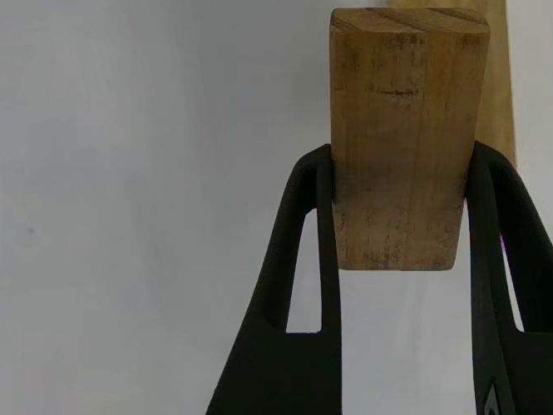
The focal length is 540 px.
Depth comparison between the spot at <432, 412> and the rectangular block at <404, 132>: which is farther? the spot at <432, 412>
